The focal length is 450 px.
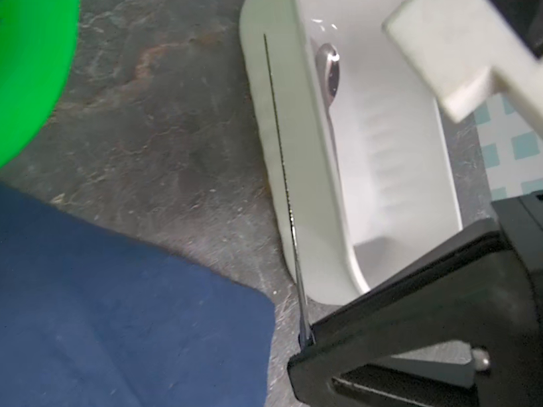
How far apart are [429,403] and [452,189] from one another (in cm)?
26.6

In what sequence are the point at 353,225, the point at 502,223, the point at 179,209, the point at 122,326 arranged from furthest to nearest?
the point at 353,225, the point at 179,209, the point at 122,326, the point at 502,223

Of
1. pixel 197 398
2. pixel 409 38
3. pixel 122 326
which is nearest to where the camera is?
pixel 409 38

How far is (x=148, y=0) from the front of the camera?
0.277 metres

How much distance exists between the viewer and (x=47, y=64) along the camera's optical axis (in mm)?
123

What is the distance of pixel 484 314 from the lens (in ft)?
0.382

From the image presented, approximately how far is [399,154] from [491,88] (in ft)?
0.964

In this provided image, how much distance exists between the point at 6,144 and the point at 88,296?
4.52 inches

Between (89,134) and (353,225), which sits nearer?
(89,134)

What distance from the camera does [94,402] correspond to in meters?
0.199

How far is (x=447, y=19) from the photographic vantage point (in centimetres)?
11.1

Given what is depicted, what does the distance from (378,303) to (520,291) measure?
0.156ft

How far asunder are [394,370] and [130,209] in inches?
6.09

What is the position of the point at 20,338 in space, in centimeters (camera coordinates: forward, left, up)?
(18.4, 11.1, -5.6)

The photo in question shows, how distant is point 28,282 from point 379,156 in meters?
0.311

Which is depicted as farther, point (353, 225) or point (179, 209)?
point (353, 225)

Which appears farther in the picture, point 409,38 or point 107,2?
point 107,2

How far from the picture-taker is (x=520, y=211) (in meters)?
0.151

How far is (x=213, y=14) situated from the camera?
316 millimetres

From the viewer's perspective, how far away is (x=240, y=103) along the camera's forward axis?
1.038 feet

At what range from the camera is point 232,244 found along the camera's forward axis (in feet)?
0.934

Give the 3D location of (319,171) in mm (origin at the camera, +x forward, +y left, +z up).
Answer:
(271, -28, 17)

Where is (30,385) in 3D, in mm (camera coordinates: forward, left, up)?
(182, 106, -75)
